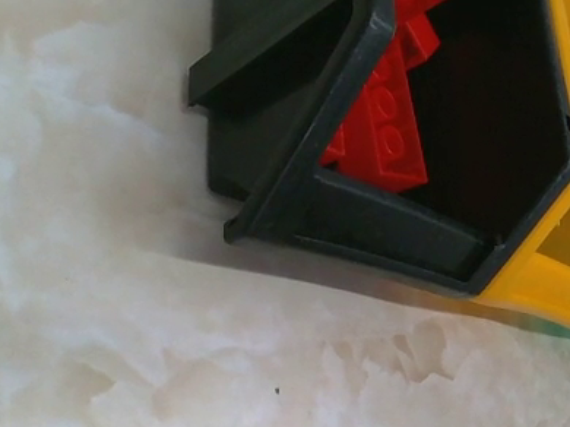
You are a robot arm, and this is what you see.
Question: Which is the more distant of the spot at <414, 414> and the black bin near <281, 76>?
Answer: spot at <414, 414>

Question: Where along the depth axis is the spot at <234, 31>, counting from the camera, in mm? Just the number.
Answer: 193

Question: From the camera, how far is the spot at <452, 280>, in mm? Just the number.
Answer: 210

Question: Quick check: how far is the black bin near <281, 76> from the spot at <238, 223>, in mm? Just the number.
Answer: 43

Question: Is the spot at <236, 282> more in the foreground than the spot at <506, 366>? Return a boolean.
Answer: true

